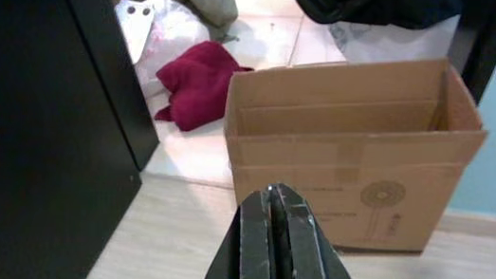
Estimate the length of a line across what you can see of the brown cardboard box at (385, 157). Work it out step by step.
Actual span ~ 39.6 cm
Opposite edges: (231, 164), (475, 153)
Apparent span = sqrt((475 - 231)**2 + (164 - 153)**2) = 244 px
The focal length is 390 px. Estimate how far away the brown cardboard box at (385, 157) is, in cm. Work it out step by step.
Depth = focal length * actual span / apparent span = 390 * 39.6 / 244 = 63.3 cm
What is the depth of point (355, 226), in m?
0.80
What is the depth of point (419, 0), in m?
0.80
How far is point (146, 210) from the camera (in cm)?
106.2
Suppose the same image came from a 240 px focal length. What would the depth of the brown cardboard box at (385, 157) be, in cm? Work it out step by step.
Depth = focal length * actual span / apparent span = 240 * 39.6 / 244 = 39.0 cm
